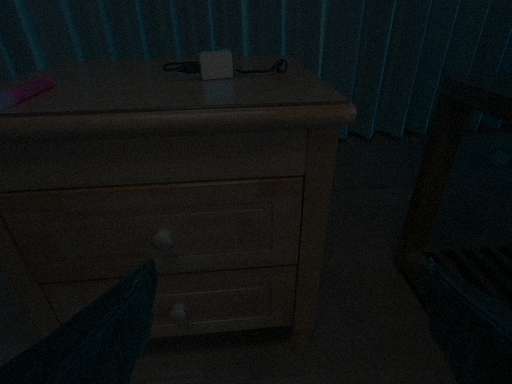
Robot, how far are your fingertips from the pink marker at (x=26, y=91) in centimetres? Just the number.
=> 42.6
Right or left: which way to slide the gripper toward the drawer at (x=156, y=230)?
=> left
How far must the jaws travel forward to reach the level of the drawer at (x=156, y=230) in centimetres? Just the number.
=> 26.3
